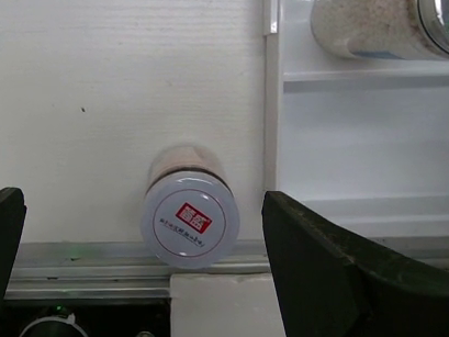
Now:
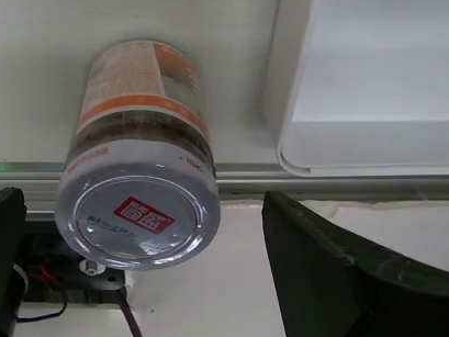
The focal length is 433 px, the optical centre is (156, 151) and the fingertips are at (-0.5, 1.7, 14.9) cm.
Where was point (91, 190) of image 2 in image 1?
[162, 199]
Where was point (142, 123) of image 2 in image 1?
[189, 167]
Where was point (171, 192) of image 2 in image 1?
[208, 199]
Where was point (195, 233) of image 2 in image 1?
[224, 233]
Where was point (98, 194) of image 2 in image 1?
[166, 202]
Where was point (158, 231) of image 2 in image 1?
[202, 230]
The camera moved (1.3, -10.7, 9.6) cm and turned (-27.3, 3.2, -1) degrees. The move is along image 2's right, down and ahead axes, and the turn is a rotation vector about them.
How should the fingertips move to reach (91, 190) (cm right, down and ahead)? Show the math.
Match in image 1: (162, 199)
Lens distortion: small
Without the rotation = (162, 199) rotated by (27.3, -3.2, 1) degrees = (138, -15)
Disparity in y = -15 − 190 = -205 px
Pixels from centre = -15 − 151 = -166 px
Depth = (focal length × move down − pixels from centre × move ahead) / disparity = (433 × (-10.7) − (-166) × 9.6) / (-205) = (-4633.1 − (-1593.6)) / (-205) = -3039.5 / (-205) = 14.8 cm
Right of the camera = (x − centre x) × depth / focal length = (91 − 156) × 14.8 / 433 = -2.2 cm
Down from the camera = (y − centre y) × depth / focal length = (190 − 151) × 14.8 / 433 = 1.3 cm
From the fingertips = (right, down, depth) − fingertips = (-2.2, 1.3, 14.8) − (-0.5, 1.7, 14.9) = (-1.7, -0.4, -0.1) cm
If I closed now, would that point be between the fingertips? yes
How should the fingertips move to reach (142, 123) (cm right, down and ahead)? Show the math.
Match in image 1: (189, 167)
Lens distortion: small
Without the rotation = (189, 167) rotated by (27.3, -3.2, 1) degrees = (168, -52)
Disparity in y = -52 − 123 = -175 px
Pixels from centre = -52 − 151 = -203 px
Depth = (focal length × move down − pixels from centre × move ahead) / disparity = (433 × (-10.7) − (-203) × 9.6) / (-175) = (-4633.1 − (-1948.8)) / (-175) = -2684.3 / (-175) = 15.3 cm
Right of the camera = (x − centre x) × depth / focal length = (142 − 156) × 15.3 / 433 = -0.5 cm
Down from the camera = (y − centre y) × depth / focal length = (123 − 151) × 15.3 / 433 = -1.0 cm
From the fingertips = (right, down, depth) − fingertips = (-0.5, -1.0, 15.3) − (-0.5, 1.7, 14.9) = (0.0, -2.7, 0.4) cm
If I closed now, would that point be between the fingertips? no
